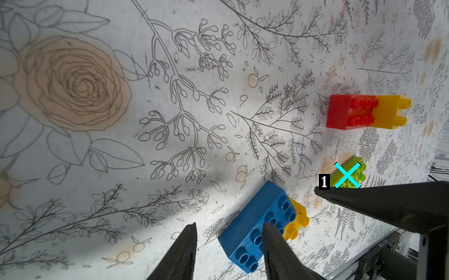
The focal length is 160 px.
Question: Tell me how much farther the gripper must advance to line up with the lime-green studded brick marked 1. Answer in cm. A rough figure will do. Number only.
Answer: 9

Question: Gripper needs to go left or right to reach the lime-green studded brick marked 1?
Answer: right

